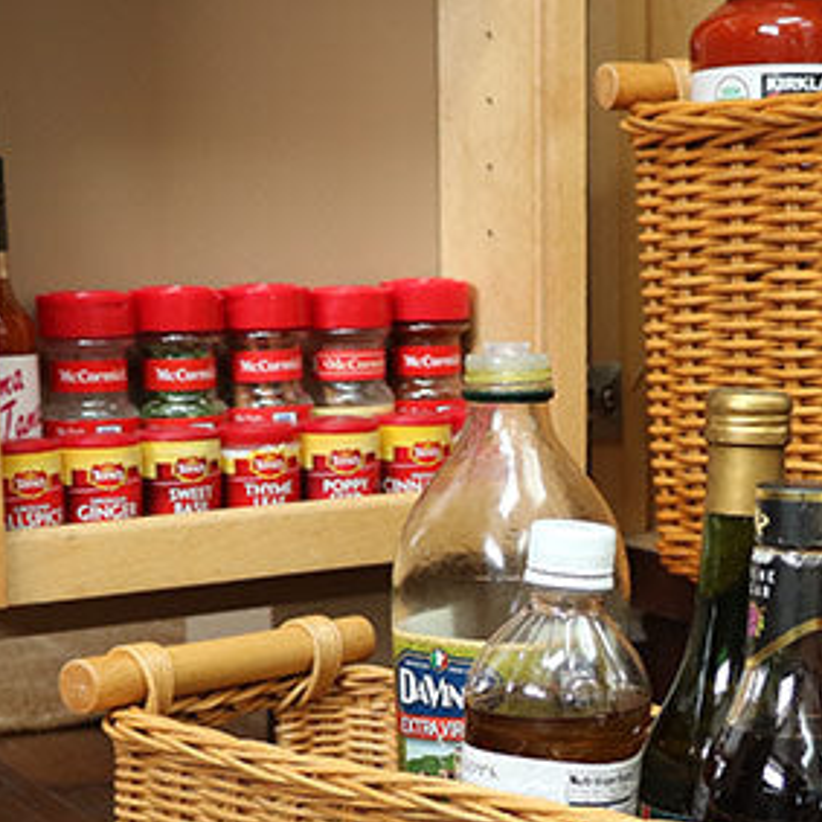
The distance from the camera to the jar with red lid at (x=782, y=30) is 5 ft.
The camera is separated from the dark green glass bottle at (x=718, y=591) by 4 ft.
